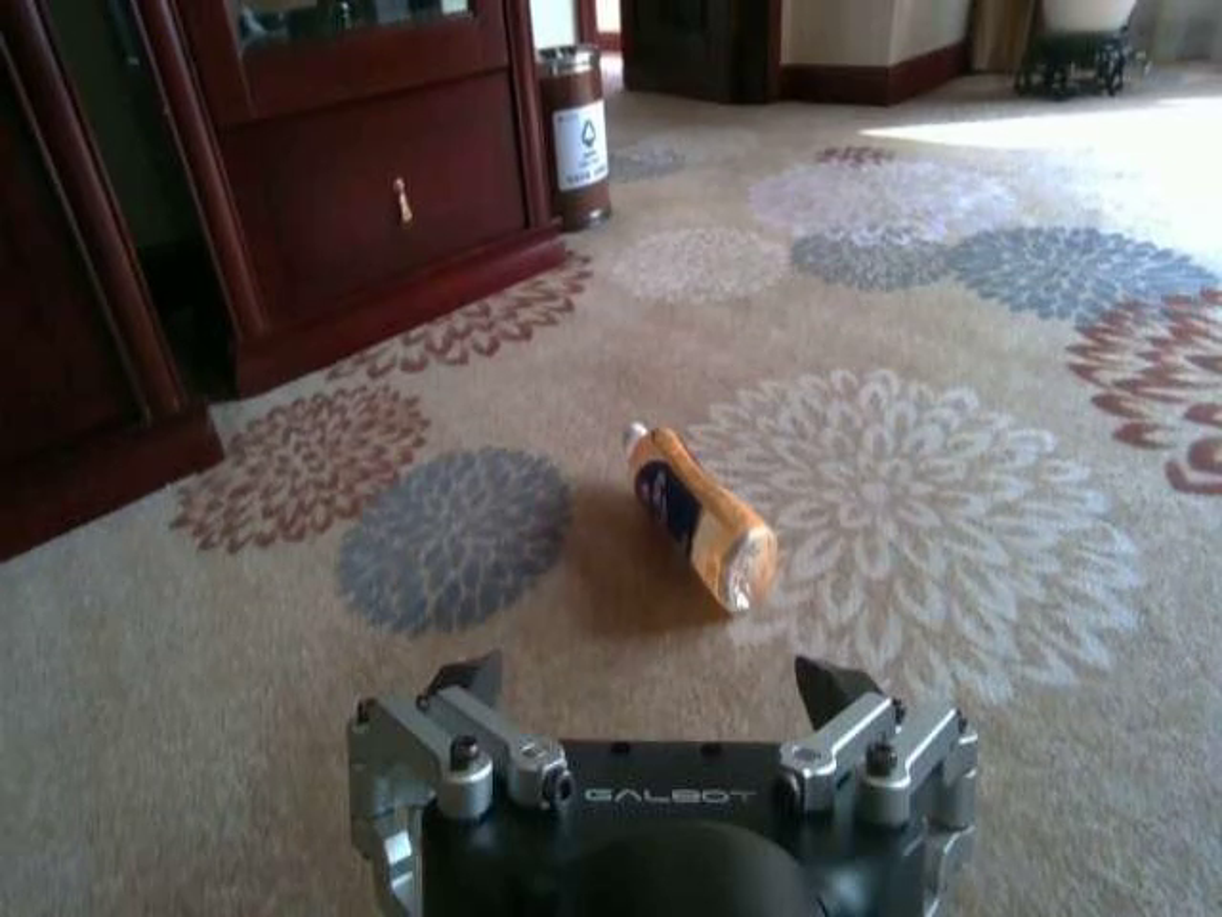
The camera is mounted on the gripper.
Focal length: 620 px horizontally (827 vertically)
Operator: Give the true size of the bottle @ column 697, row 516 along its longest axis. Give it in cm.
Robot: 20.4 cm
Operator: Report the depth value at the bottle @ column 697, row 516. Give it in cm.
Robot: 53.4 cm
